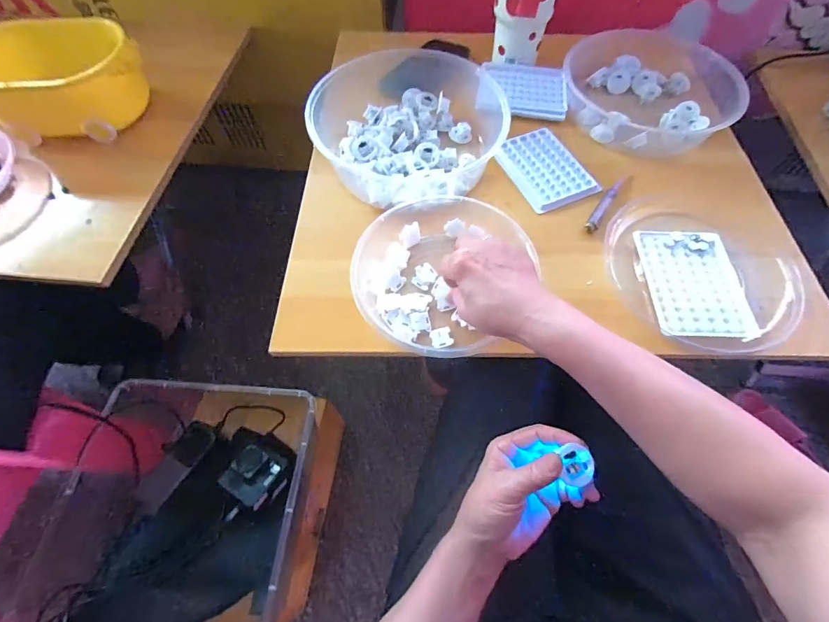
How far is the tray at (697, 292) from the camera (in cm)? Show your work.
Opposite edges: (633, 232), (759, 336)
True size ~ 17.7 cm
Size in the image = sqrt((759 - 633)**2 + (336 - 232)**2) = 163 px
Focal length ~ 400 px
Depth = focal length * true size / size in the image = 400 * 17.7 / 163 = 43.4 cm
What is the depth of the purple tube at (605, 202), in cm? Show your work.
Opposite edges: (620, 178), (588, 234)
True size ~ 8.0 cm
Size in the image = sqrt((620 - 588)**2 + (234 - 178)**2) = 64 px
Depth = focal length * true size / size in the image = 400 * 8.0 / 64 = 50.0 cm
